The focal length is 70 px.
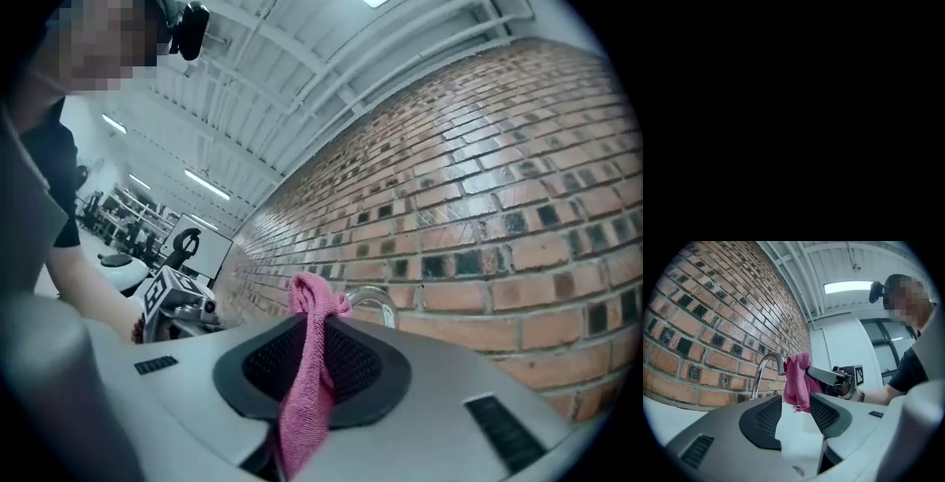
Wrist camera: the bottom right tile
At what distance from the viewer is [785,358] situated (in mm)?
559

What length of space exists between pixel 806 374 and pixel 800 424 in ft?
0.956

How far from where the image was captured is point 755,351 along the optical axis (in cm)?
31.6

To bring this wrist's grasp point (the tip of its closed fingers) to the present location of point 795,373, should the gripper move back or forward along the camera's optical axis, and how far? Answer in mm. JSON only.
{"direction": "forward", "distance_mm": 42}

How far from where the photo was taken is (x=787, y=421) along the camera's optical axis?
28.4 cm

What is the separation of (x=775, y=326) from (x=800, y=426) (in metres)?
0.623

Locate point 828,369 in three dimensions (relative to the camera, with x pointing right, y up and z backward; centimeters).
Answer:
(71.4, -20.3, -141.2)

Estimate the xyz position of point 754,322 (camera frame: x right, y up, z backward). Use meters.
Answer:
(-0.210, 0.194, -0.319)

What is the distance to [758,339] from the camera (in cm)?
34.1

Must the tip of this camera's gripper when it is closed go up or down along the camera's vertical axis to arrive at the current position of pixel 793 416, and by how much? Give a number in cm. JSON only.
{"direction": "down", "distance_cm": 26.3}

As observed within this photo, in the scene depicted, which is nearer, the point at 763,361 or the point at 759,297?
the point at 763,361

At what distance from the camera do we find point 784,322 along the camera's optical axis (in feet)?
2.028

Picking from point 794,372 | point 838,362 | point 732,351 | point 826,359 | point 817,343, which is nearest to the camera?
point 794,372

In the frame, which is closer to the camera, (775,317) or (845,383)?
(845,383)

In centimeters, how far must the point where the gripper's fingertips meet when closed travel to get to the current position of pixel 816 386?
7.1

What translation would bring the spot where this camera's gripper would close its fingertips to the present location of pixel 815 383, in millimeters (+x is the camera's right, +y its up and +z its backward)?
(44, -5, -57)

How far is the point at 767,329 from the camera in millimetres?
410

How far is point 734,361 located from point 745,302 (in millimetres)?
303

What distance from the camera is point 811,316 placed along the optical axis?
1612mm

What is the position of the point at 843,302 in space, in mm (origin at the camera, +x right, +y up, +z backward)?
(1363, 1630, -1413)

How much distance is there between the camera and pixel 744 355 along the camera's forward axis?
26.1 centimetres

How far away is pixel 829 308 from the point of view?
171.2 centimetres

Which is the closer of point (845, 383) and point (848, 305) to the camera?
point (845, 383)

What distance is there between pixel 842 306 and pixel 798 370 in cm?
251.6

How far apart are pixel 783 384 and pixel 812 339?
5.258 ft

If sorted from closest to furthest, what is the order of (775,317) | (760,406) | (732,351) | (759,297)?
(760,406) → (732,351) → (759,297) → (775,317)

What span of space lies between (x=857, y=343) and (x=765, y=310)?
5.970 feet
